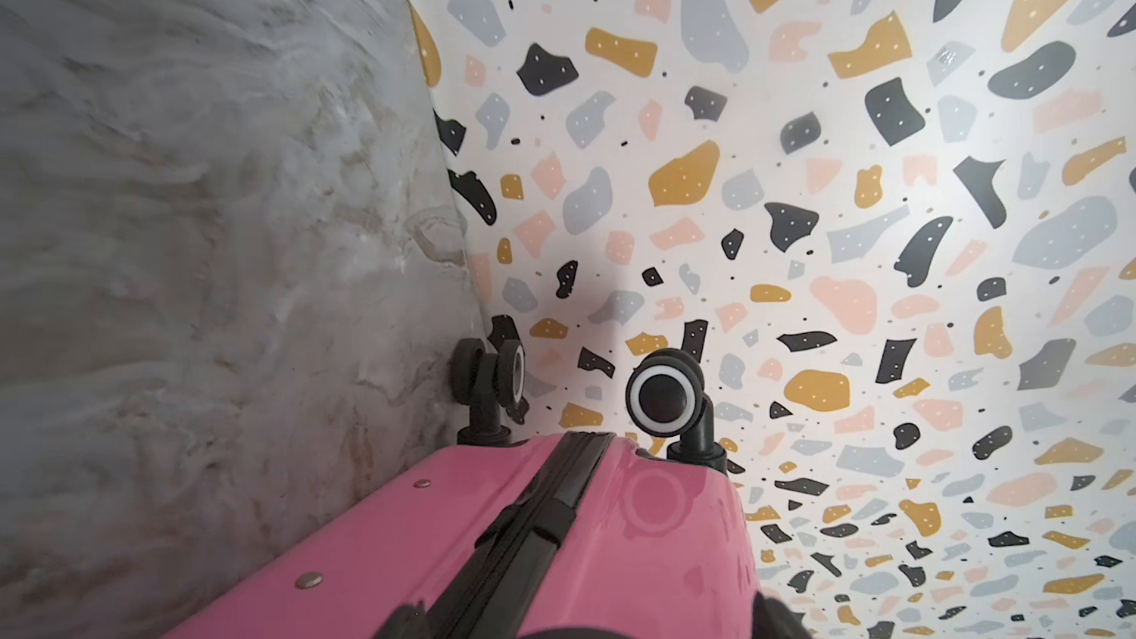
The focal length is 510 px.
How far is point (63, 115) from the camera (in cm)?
14.9
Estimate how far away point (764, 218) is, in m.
0.409
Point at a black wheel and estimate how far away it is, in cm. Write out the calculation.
Position in the image: (472, 349)
Edges: (454, 398), (473, 338)
Size in pixels = sqrt((473 - 454)^2 + (398 - 338)^2) = 63 px
Real size ≈ 4.7 cm
Distance = focal length * real size / size in pixels = 510 * 4.7 / 63 = 38.0 cm
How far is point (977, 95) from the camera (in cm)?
33.3
